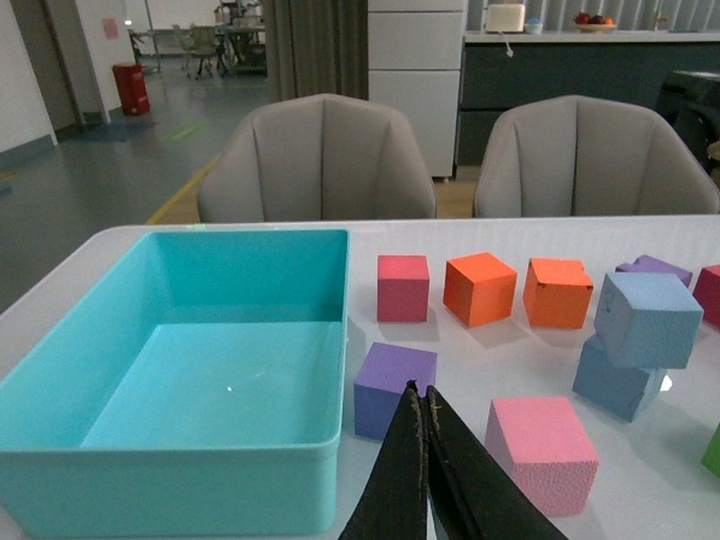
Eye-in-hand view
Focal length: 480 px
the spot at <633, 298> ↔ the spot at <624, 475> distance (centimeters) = 14.3
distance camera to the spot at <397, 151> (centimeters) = 96.5
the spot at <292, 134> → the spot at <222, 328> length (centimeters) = 58.6
